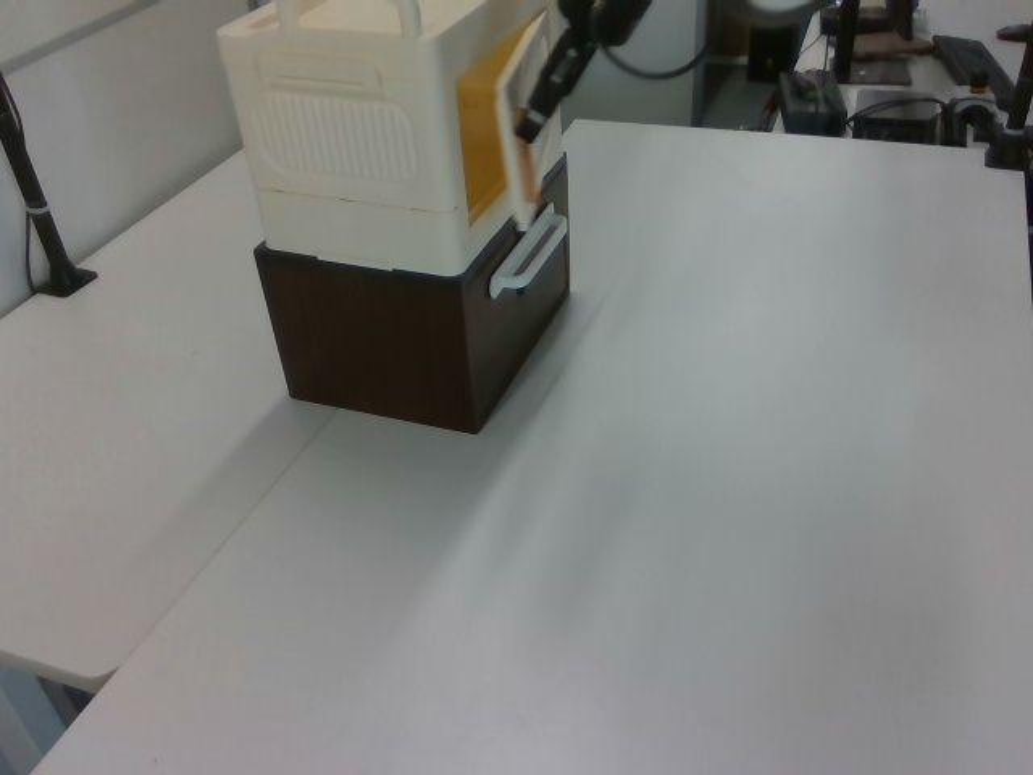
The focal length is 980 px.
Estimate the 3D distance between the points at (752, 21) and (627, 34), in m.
0.14
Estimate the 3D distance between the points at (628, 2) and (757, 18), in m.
0.14
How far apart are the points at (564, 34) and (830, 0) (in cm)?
26.6
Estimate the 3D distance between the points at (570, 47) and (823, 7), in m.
0.23
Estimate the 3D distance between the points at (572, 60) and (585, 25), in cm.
3.3
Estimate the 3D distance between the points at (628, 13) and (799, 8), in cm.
16.9
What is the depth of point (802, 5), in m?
0.74
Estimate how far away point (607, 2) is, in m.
0.85
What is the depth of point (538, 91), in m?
0.90
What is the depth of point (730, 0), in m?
0.76
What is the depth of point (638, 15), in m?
0.87
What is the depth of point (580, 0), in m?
0.86
